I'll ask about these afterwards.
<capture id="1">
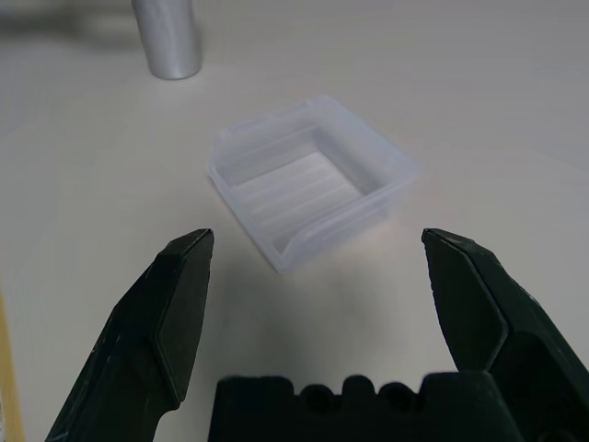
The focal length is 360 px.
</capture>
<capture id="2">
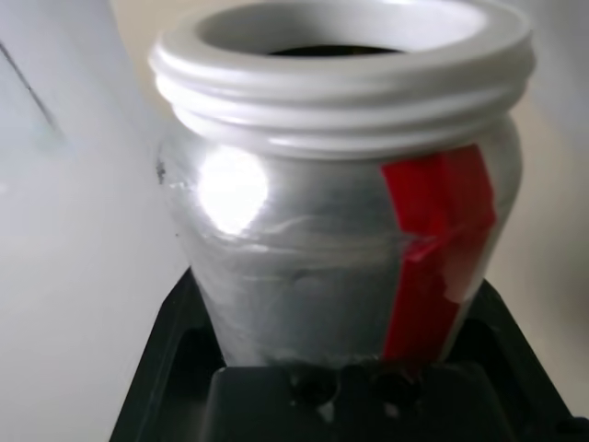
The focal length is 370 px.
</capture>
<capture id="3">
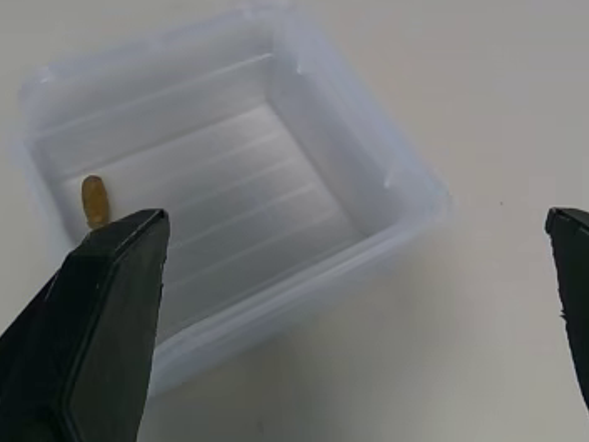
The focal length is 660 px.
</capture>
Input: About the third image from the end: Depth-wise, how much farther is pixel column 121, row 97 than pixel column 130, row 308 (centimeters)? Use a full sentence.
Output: The depth of pixel column 121, row 97 exceeds that of pixel column 130, row 308 by 30.0 centimeters.
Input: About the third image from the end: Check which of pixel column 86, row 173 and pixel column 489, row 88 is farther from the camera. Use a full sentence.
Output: Between pixel column 489, row 88 and pixel column 86, row 173, the one that lies farther from the camera is pixel column 489, row 88.
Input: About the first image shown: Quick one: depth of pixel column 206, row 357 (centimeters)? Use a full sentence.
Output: Measured from the camera, pixel column 206, row 357 is 20.9 centimeters away.
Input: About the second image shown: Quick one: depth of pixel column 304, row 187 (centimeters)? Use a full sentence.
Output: Relative to the camera, pixel column 304, row 187 sits at a depth of 5.9 centimeters.
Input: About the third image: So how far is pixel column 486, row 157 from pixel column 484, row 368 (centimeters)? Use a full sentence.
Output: The estimated distance from pixel column 484, row 368 to pixel column 486, row 157 is 9.4 centimeters.
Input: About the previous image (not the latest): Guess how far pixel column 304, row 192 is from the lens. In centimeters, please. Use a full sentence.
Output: The estimated depth of pixel column 304, row 192 from the camera is 5.9 centimeters.
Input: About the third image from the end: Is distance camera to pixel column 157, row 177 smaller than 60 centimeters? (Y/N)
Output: Y.
